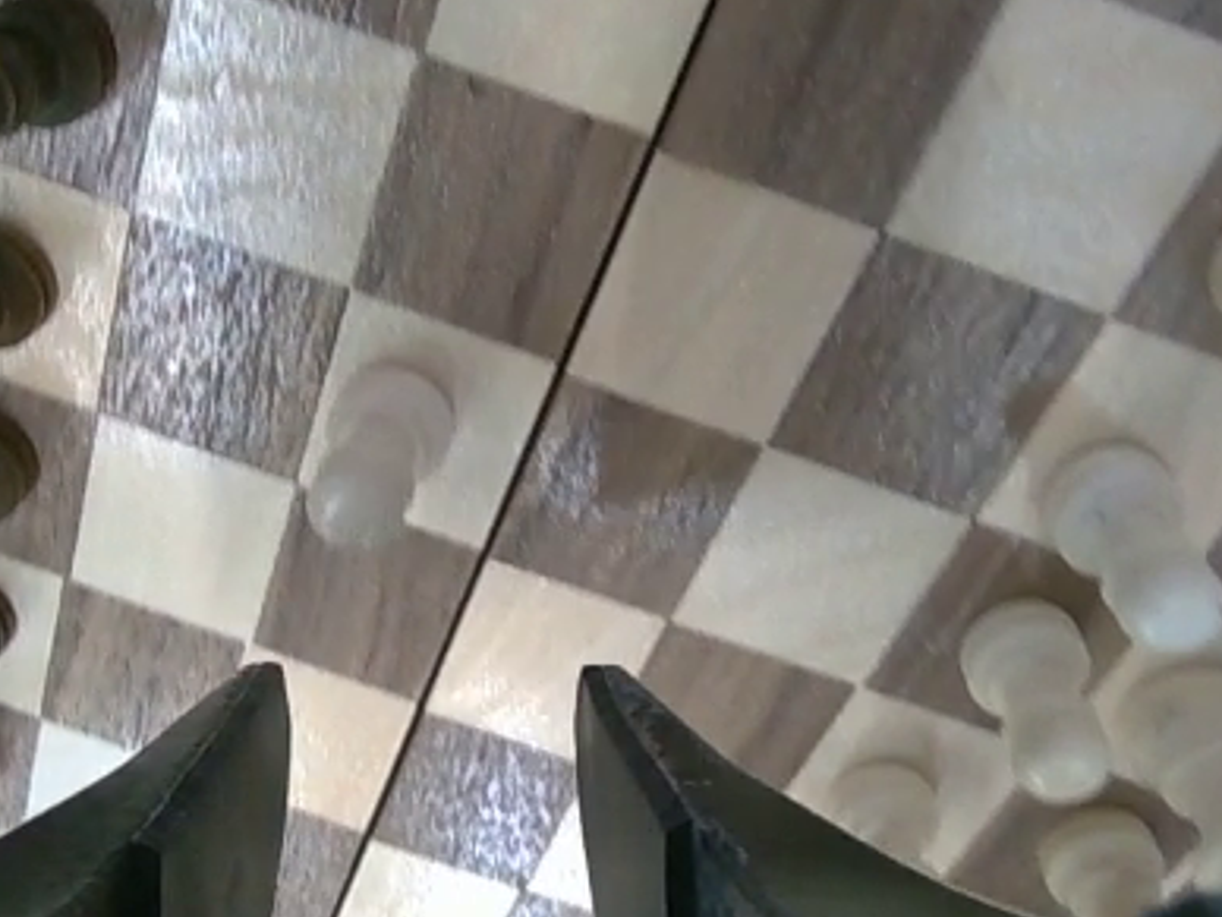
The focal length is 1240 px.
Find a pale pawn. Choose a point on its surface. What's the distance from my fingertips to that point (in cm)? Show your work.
Where the fingertips would meet: at (423, 700), depth ≈ 14.9 cm
Pale pawn: at (1025, 653), depth ≈ 16.2 cm
Forward = object depth - fingertip depth = 16.2 - 14.9 = 1.3 cm
Right of the fingertips ≈ 7.9 cm
Down from the fingertips ≈ -0.4 cm
Distance = √(forward² + right² + down²) = √(1.3² + 7.9² + (-0.4)²) = 8.0 cm
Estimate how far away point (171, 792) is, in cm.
10.1
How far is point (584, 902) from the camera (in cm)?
21.1
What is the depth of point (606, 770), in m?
0.129
